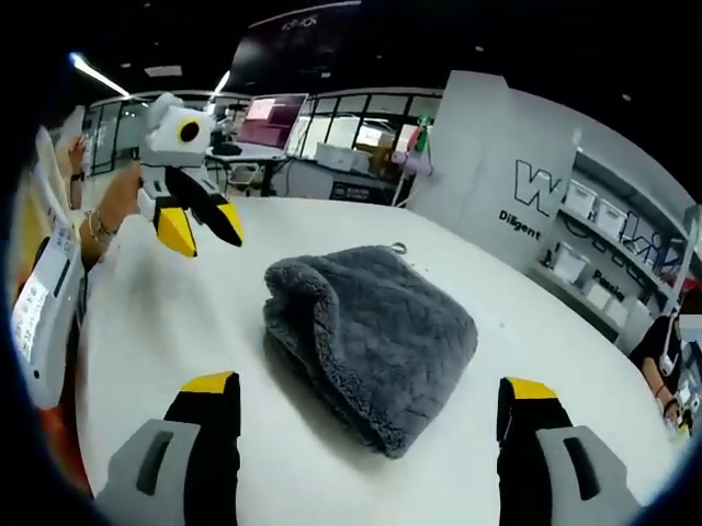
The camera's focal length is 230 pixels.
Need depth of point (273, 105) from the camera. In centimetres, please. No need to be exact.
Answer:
In camera coordinates, point (273, 105) has a depth of 66 centimetres.
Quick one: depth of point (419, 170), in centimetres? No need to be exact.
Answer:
The distance from the camera to point (419, 170) is 223 centimetres.
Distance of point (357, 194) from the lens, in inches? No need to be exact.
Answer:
From the viewpoint of this photo, point (357, 194) is 95 inches away.
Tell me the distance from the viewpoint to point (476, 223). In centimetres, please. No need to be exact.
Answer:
Point (476, 223) is at a depth of 239 centimetres.
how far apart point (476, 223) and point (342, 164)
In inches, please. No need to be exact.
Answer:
The 3D distance between point (476, 223) and point (342, 164) comes to 63 inches.
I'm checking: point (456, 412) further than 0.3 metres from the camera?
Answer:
No.
